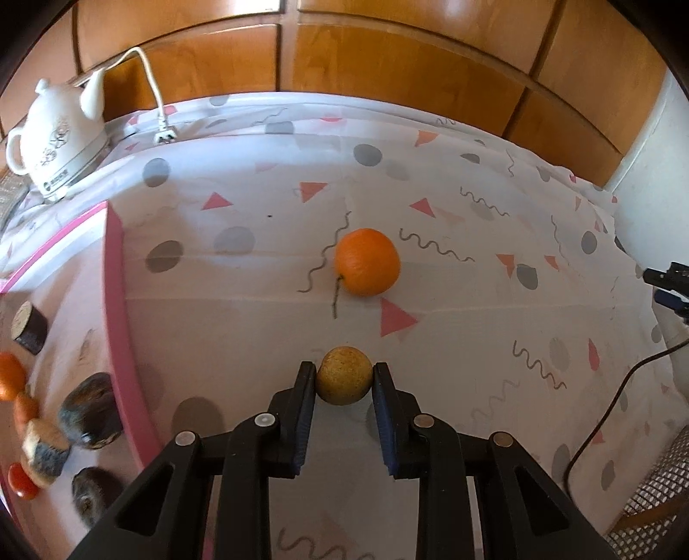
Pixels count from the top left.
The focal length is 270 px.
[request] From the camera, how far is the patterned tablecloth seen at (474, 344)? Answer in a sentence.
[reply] Looking through the camera, the patterned tablecloth seen at (474, 344) is about 6.5 inches away.
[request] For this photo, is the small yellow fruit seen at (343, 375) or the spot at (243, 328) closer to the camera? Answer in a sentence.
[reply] In this photo, of the small yellow fruit seen at (343, 375) and the spot at (243, 328), the one closer to the camera is the small yellow fruit seen at (343, 375).
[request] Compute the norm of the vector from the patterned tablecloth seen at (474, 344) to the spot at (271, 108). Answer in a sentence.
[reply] A straight line from the patterned tablecloth seen at (474, 344) to the spot at (271, 108) would be 14.5 inches long.
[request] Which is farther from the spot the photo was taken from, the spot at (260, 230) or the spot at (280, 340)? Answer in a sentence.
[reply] For the spot at (260, 230) versus the spot at (280, 340), the deeper object is the spot at (260, 230).
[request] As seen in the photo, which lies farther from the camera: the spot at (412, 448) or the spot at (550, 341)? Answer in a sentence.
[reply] In this photo, of the spot at (412, 448) and the spot at (550, 341), the more distant one is the spot at (550, 341).
